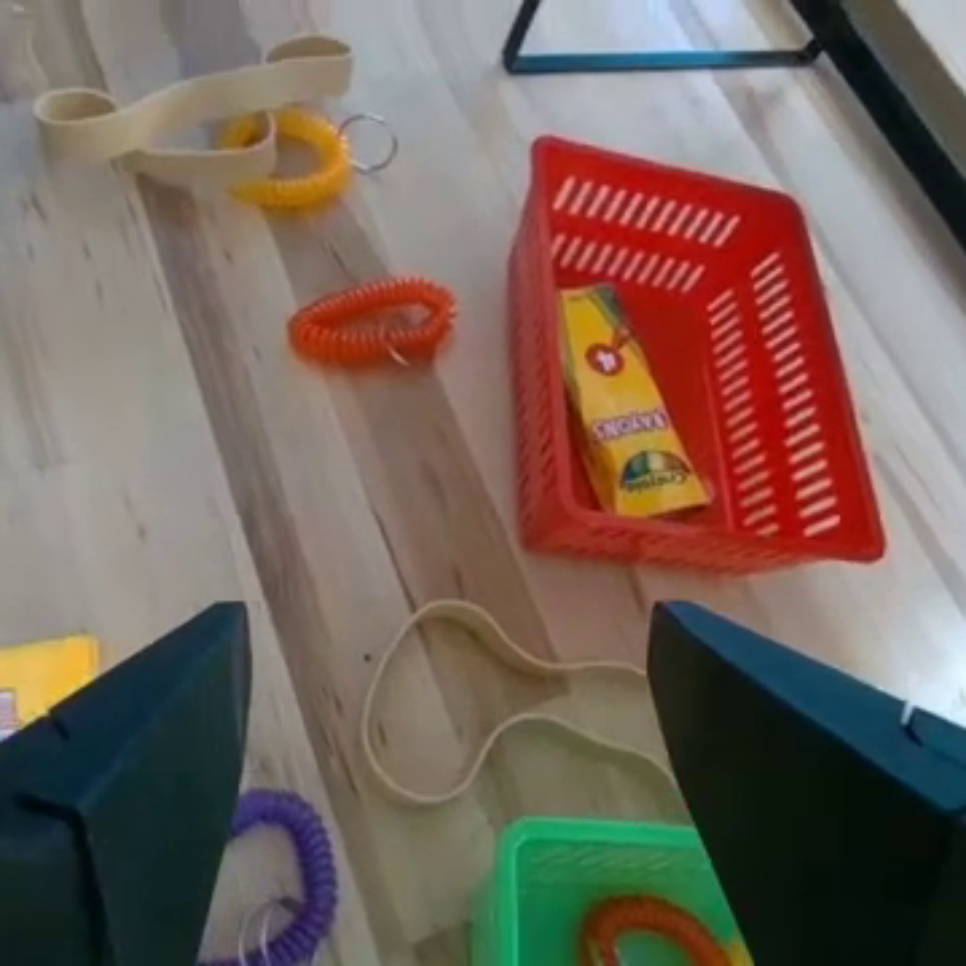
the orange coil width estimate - 1.3 in.
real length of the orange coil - 2.4 in.
